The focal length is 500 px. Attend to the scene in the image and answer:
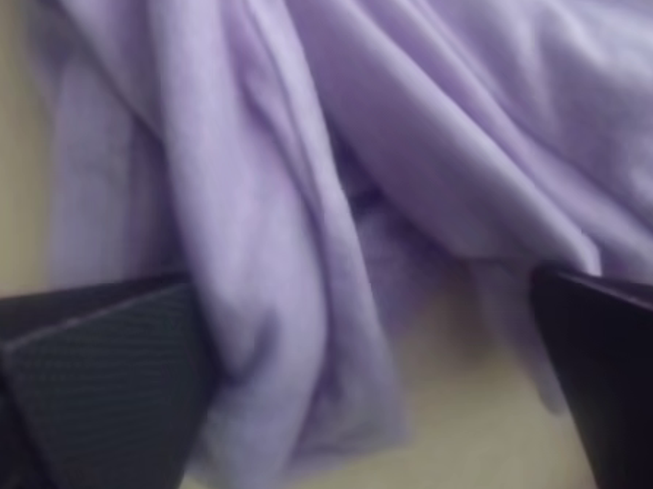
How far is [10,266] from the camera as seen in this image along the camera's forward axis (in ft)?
0.49

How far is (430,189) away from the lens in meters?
0.10

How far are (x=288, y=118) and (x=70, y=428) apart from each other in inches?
2.74

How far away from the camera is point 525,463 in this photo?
0.15m

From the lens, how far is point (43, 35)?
0.12 meters

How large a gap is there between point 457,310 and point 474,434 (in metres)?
0.04

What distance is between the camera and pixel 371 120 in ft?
0.34

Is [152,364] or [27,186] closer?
[152,364]

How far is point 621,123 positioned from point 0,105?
0.18 metres

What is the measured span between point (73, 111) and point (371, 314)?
0.08 metres

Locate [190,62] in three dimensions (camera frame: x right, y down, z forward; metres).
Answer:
(-0.026, -0.033, 0.086)

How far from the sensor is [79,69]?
0.332ft

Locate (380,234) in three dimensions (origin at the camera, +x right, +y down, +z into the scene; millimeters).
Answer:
(13, -2, 118)

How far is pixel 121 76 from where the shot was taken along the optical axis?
9.3cm

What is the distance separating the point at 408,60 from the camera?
0.10m

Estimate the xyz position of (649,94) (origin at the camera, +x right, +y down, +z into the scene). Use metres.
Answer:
(0.066, -0.029, 0.084)

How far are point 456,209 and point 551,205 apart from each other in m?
0.02

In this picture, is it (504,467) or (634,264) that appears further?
(504,467)

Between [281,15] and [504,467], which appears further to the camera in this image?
[504,467]

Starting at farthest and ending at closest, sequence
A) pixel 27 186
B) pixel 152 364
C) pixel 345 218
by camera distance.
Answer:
pixel 27 186
pixel 345 218
pixel 152 364

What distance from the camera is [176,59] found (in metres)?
0.09

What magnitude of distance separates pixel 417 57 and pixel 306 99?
24 mm

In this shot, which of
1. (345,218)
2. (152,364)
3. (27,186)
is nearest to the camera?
(152,364)
